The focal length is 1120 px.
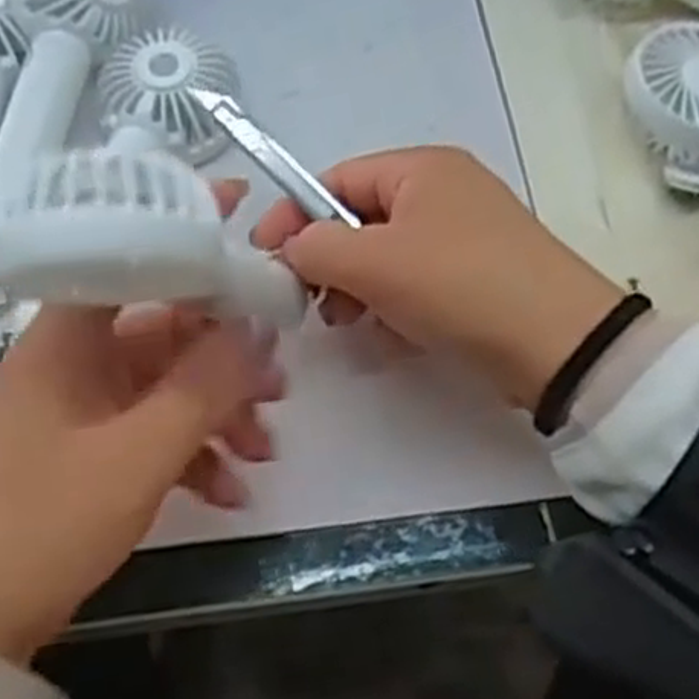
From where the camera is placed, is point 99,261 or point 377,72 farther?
point 377,72

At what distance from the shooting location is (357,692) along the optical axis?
1.098 m

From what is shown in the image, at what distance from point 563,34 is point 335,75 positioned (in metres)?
0.100

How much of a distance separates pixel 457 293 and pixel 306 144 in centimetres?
13.7

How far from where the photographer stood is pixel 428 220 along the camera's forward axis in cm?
35.6

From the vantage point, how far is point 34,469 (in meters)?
0.296

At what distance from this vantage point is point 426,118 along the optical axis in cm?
45.7

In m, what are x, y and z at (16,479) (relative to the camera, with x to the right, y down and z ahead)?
(-0.089, 0.035, 0.296)

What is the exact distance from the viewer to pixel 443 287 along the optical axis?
345mm

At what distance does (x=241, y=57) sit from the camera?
467 millimetres

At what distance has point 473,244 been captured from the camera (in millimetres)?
347

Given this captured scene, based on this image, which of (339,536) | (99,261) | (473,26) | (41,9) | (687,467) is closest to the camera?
(99,261)

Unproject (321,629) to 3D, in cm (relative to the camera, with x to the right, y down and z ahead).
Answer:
(-2.8, 26.9, 110.2)

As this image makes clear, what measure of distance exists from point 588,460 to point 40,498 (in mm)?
154

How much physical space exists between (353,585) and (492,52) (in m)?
0.235

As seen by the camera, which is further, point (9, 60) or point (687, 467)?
point (9, 60)

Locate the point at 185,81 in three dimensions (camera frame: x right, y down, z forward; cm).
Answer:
(-6.4, -10.5, 42.8)

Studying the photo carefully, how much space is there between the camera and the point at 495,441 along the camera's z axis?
0.399 meters

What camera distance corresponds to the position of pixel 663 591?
0.314 meters

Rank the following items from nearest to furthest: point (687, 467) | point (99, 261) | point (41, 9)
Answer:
point (99, 261)
point (687, 467)
point (41, 9)

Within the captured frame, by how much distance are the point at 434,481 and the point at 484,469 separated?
18 millimetres

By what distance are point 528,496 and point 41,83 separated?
0.242 m

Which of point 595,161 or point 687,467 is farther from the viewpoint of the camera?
point 595,161
